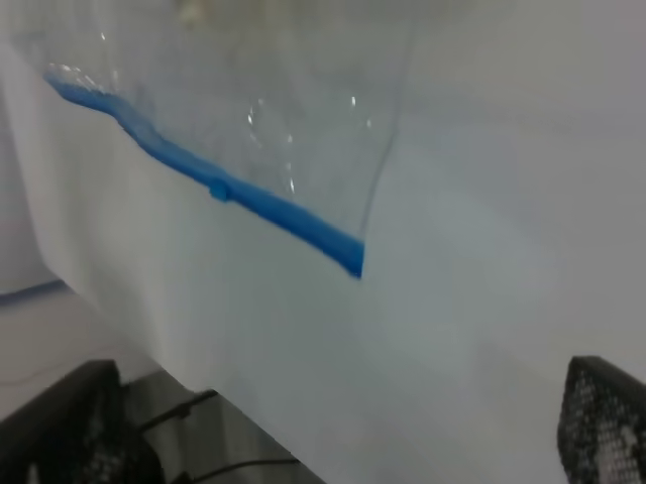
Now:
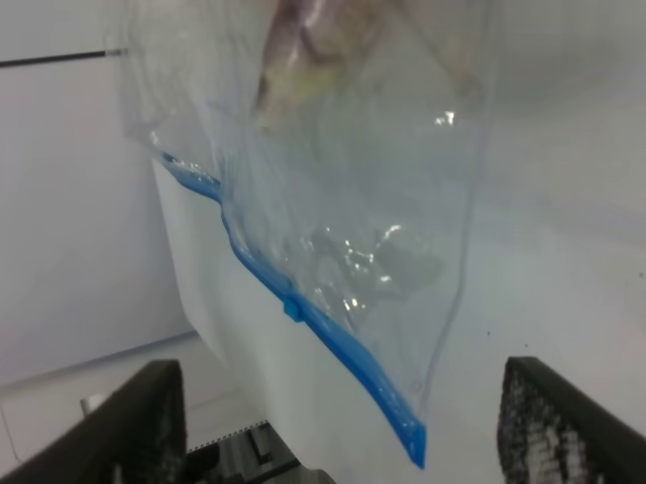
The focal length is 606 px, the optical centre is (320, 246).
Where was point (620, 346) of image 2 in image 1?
[491, 219]
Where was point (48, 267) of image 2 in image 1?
out of view
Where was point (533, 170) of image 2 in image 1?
[428, 79]
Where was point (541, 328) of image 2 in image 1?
[428, 215]
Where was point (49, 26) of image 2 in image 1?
out of view
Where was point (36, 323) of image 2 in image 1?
out of view
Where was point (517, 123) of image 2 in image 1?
[416, 38]
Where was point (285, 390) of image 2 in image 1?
[170, 321]
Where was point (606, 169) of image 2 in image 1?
[487, 74]
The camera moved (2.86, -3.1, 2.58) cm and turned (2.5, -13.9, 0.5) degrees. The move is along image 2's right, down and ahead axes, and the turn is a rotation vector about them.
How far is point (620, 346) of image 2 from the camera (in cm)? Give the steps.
In image 1: (491, 219)
Lens distortion: small
Corrected for the turn = (491, 219) rotated by (-2.5, 13.9, -0.5) degrees = (665, 242)
Disparity in y = 242 - 346 = -104 px
Pixels from centre = 242 - 246 = -4 px
Depth = (focal length · move down - pixels from centre · move ahead) / disparity = (606 · (-3.1) - (-4) · 2.58) / (-104) = (-1878.6 - (-10.32)) / (-104) = -1868.28 / (-104) = 18.0 cm
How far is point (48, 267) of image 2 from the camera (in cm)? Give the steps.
In image 1: out of view, so can't triangulate
Depth ≈ 74.1 cm
